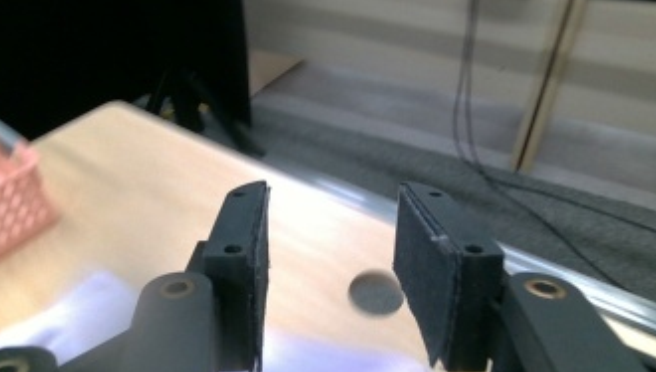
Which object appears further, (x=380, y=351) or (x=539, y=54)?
(x=539, y=54)

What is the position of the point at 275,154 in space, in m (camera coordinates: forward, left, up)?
(1.646, 0.204, 0.122)

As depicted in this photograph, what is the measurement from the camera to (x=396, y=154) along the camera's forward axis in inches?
63.15

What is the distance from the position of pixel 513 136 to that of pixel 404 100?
1.552ft

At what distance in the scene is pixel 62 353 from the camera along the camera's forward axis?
1.149 ft

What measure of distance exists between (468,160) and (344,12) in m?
0.67

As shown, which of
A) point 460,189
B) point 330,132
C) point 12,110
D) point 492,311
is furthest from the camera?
point 330,132

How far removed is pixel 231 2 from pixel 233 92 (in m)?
0.30

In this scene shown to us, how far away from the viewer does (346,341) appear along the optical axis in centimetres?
35.4

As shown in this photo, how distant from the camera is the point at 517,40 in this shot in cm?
126.5

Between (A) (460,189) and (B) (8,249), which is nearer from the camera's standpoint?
(B) (8,249)

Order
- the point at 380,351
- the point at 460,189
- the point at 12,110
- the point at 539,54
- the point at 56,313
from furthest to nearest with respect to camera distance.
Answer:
the point at 460,189 → the point at 539,54 → the point at 12,110 → the point at 56,313 → the point at 380,351

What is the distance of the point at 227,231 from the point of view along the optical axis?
0.08 metres

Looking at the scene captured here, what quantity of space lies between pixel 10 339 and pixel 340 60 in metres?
1.44

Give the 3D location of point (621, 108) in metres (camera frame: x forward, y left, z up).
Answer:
(1.234, -0.794, 0.211)

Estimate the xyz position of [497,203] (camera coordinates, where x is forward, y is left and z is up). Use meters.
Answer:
(1.396, -0.530, -0.057)

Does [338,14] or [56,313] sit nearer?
[56,313]

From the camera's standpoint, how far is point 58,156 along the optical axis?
0.58 meters

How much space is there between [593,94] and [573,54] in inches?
5.07

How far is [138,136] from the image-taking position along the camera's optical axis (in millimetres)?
604

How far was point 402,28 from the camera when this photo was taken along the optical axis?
4.685 feet

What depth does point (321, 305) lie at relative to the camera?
1.249 ft

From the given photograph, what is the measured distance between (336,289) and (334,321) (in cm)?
3.3
